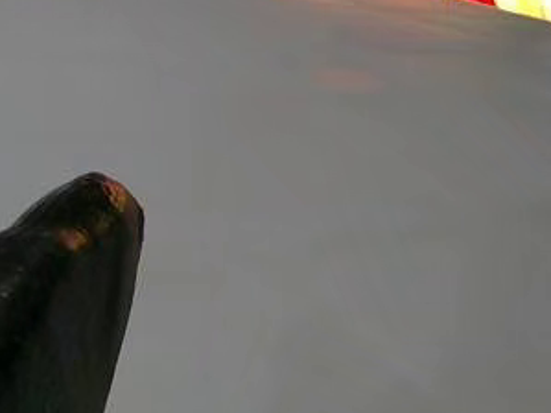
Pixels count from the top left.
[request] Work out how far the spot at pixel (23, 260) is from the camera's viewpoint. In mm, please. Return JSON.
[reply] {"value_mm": 74}
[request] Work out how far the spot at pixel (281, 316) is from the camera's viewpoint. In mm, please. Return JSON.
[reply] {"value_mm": 250}
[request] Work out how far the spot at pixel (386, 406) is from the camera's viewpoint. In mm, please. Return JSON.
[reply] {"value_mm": 220}
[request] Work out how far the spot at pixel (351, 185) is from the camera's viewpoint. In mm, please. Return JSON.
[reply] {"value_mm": 338}
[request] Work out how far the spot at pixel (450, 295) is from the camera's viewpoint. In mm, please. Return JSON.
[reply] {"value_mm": 274}
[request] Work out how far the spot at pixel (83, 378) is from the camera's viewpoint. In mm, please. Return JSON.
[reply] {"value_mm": 81}
